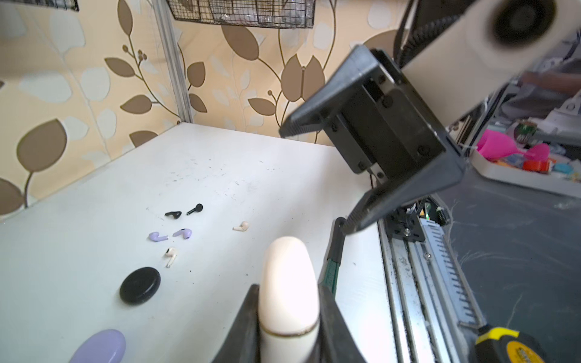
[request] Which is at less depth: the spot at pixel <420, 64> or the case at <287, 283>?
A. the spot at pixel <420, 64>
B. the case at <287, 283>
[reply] B.
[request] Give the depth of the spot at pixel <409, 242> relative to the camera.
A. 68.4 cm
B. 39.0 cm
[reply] B.
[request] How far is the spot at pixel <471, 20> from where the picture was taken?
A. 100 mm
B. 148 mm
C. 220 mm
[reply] A.
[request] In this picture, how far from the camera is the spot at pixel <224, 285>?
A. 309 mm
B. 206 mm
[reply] A.
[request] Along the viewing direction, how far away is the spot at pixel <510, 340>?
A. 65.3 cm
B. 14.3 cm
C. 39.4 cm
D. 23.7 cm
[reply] D.
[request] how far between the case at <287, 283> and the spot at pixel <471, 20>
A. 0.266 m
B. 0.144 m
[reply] B.
